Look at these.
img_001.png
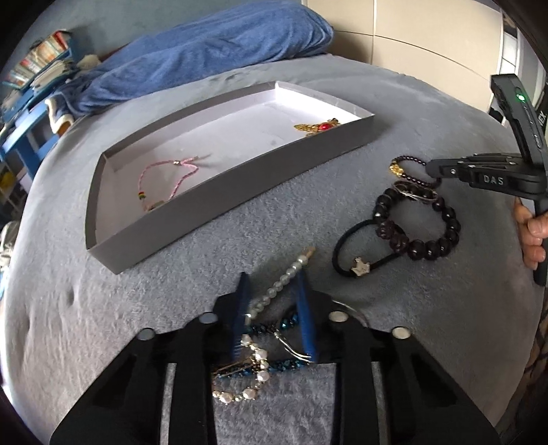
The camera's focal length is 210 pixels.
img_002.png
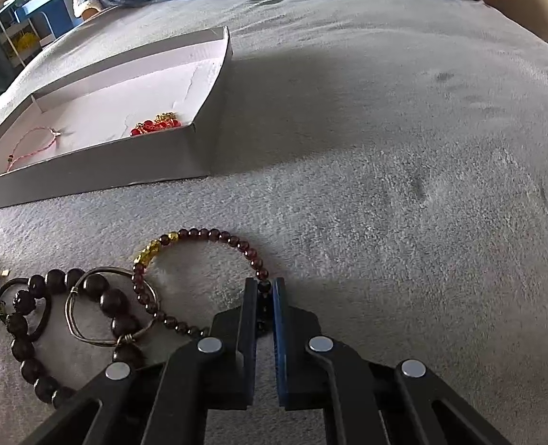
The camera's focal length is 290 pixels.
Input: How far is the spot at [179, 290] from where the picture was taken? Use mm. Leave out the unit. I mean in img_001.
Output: 124
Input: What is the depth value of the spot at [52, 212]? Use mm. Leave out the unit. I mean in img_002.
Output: 170
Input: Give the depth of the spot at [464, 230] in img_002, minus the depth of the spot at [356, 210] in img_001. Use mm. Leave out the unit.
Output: -25
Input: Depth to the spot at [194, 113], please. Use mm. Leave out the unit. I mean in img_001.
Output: 254
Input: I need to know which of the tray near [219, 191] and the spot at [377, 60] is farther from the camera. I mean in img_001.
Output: spot at [377, 60]
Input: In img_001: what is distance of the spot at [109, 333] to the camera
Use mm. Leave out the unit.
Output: 102
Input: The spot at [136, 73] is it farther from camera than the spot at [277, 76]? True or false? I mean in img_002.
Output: true
